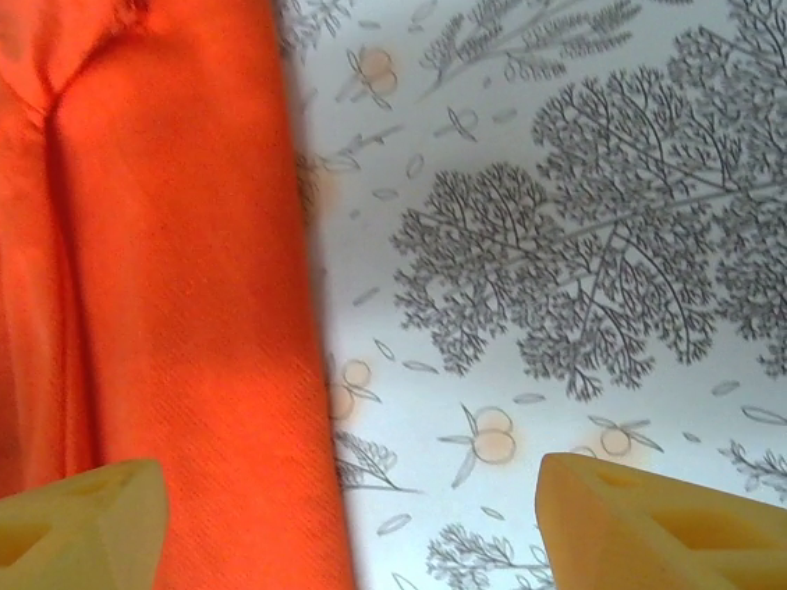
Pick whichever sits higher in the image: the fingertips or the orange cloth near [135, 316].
The orange cloth near [135, 316]
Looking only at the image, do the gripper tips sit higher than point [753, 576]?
Yes
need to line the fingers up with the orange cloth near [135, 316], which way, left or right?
Left
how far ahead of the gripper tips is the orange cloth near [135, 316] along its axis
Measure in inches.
3.5 inches
